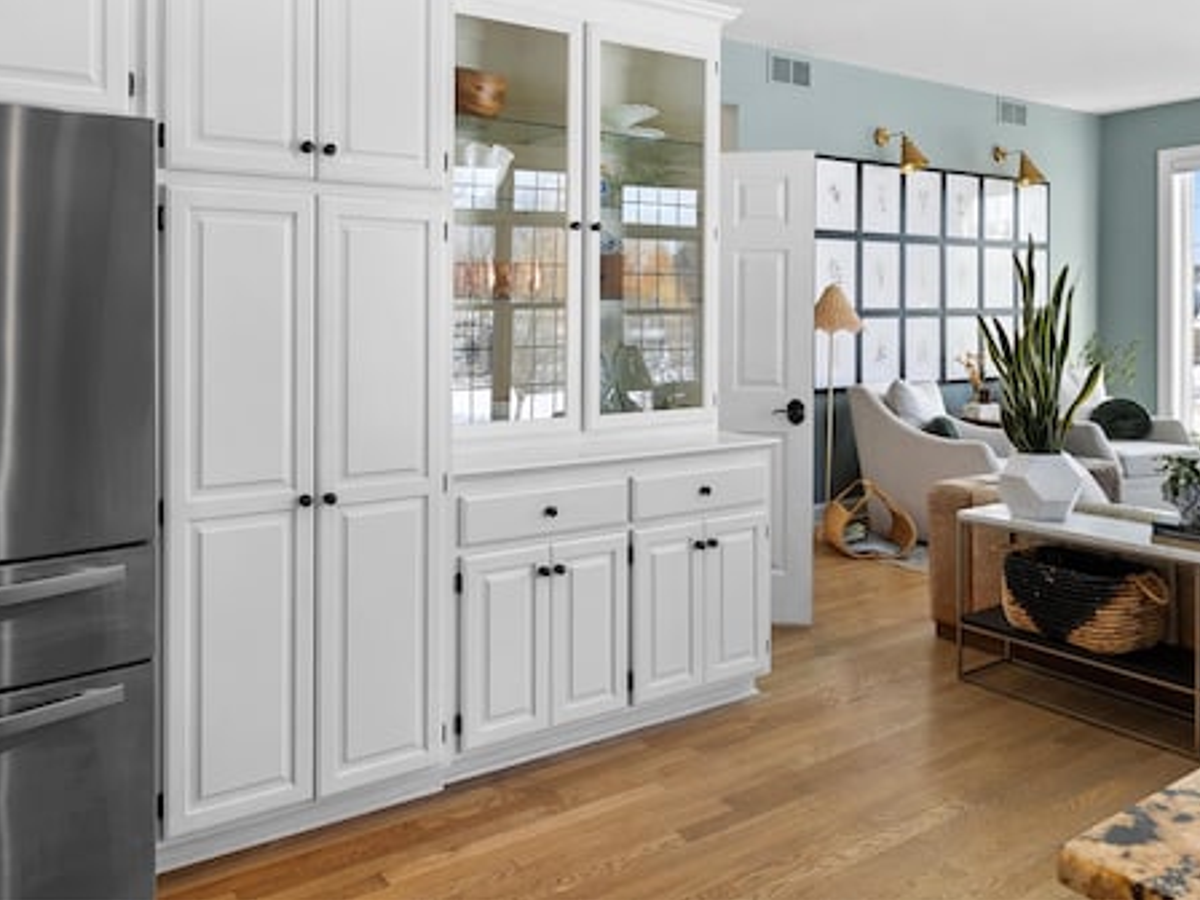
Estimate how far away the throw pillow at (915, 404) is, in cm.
582.0
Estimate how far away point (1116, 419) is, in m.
6.254
